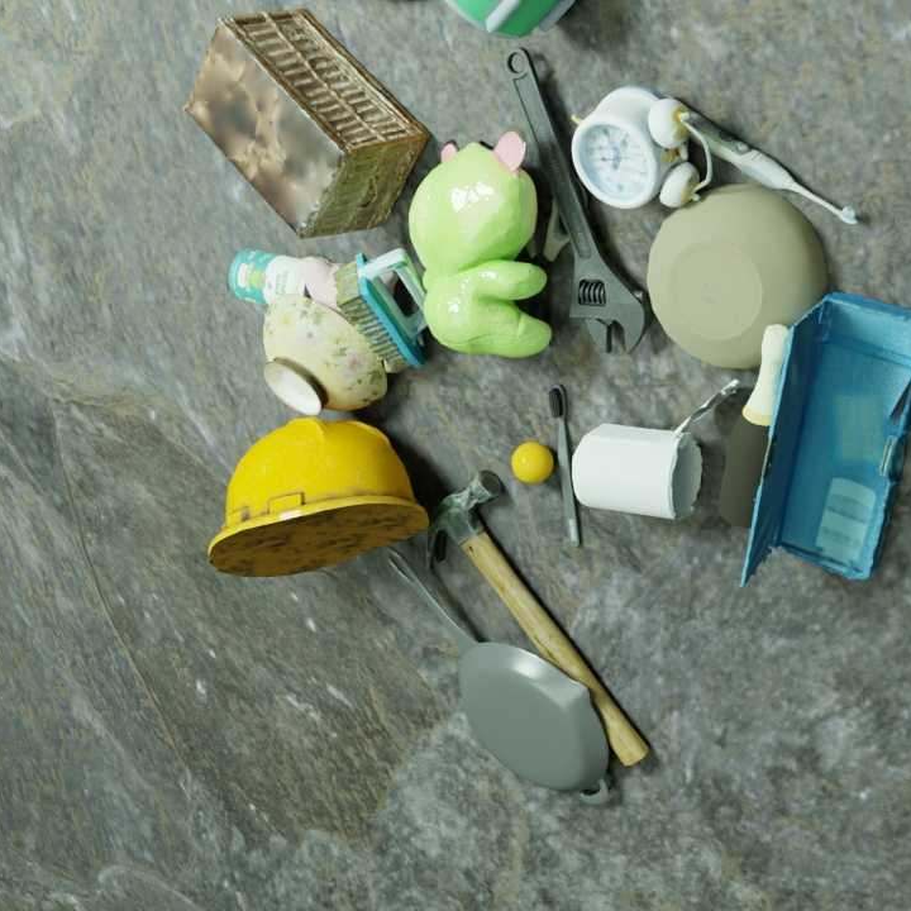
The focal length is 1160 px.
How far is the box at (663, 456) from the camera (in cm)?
101.2
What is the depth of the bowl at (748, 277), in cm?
93.8
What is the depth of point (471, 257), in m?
0.965
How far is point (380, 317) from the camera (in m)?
1.079
